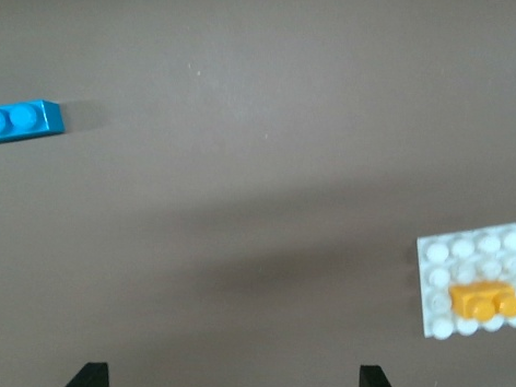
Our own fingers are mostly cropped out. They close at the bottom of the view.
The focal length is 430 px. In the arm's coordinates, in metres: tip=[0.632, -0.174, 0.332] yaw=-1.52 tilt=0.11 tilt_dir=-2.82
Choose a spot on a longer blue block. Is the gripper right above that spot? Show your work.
Longer blue block: at (34, 118)
Spot straight below the gripper: (244, 210)
Gap right in the picture ≈ -0.207 m
Gap up in the picture ≈ 0.109 m
Picture right, in the arm's axes = (cos(yaw), sin(yaw)) = (cos(-1.52), sin(-1.52)) = (0.051, -0.999)
Picture up, in the arm's axes = (-sin(yaw), cos(yaw)) = (0.999, 0.051)
Move = gap right × picture right + gap up × picture up = -0.207 × (0.051, -0.999) + 0.109 × (0.999, 0.051) = (0.098, 0.212) m
New position = tip + move = (0.632, -0.174) + (0.098, 0.212) = (0.730, 0.038) m
Distance to move = √(0.098² + 0.212²) = 0.234 m
Lined up (within 0.02 m)? 0.234 ≥ 0.02, so no
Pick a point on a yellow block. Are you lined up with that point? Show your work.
Yellow block: at (479, 301)
Spot straight below the gripper: (244, 210)
Gap right in the picture ≈ 0.263 m
Gap up in the picture ≈ -0.104 m
Picture right, in the arm's axes = (cos(yaw), sin(yaw)) = (cos(-1.52), sin(-1.52)) = (0.051, -0.999)
Picture up, in the arm's axes = (-sin(yaw), cos(yaw)) = (0.999, 0.051)
Move = gap right × picture right + gap up × picture up = 0.263 × (0.051, -0.999) + (-0.104) × (0.999, 0.051) = (-0.090, -0.268) m
New position = tip + move = (0.632, -0.174) + (-0.090, -0.268) = (0.542, -0.442) m
Distance to move = √((-0.090)² + (-0.268)²) = 0.283 m
Lined up (within 0.02 m)? 0.283 ≥ 0.02, so no
